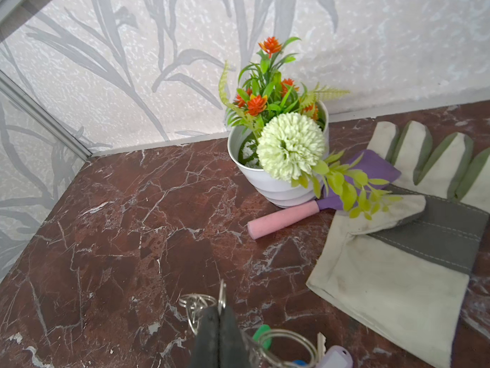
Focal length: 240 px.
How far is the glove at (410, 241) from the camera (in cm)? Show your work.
True size: about 24.8 cm
Edge pixels: (376, 331), (452, 134)
Size in pixels = sqrt((452 - 376)^2 + (331 - 134)^2) = 211 px
Depth = focal length * true size / size in pixels = 240 * 24.8 / 211 = 28.2 cm
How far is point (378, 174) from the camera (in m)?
0.302
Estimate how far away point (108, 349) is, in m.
0.373
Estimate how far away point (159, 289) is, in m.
0.392
